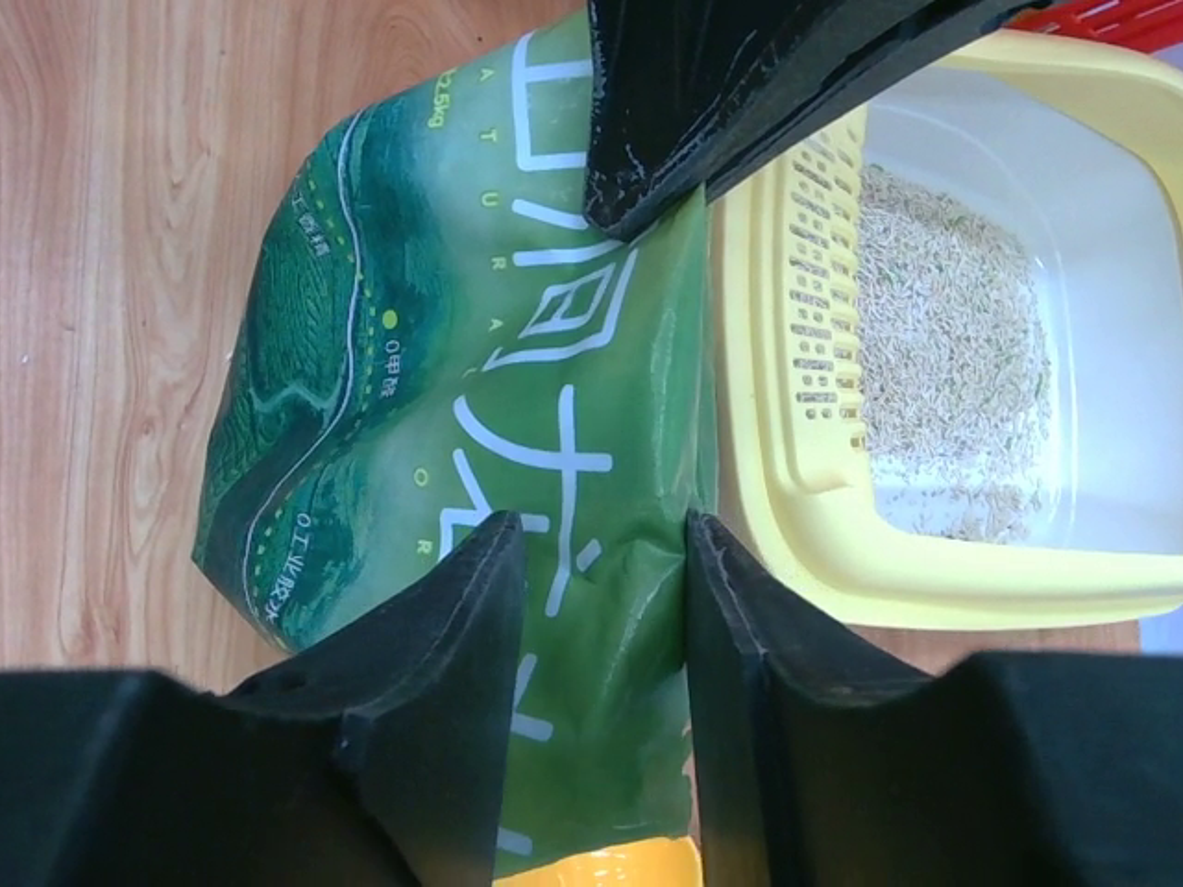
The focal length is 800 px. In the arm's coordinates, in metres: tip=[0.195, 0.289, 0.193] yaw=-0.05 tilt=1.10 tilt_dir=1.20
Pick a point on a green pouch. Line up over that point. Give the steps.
Green pouch: pixel (472, 368)
Where the gripper would land: (566, 535)
Offset right in the picture ≈ -0.009 m
Offset up in the picture ≈ 0.037 m
Picture right, in the arm's axes = (cos(yaw), sin(yaw)) = (cos(-0.05), sin(-0.05)) = (0.999, -0.050)
Picture up, in the arm's axes = (-sin(yaw), cos(yaw)) = (0.050, 0.999)
Move = offset right * picture right + offset up * picture up = -0.009 * (0.999, -0.050) + 0.037 * (0.050, 0.999) = (-0.007, 0.037) m
Target = tip + move = (0.195, 0.289) + (-0.007, 0.037) = (0.188, 0.326) m
Length of the move = sqrt((-0.007)^2 + 0.037^2) = 0.038 m
Already lined up (within 0.02 m)? 0.038 >= 0.02, so no
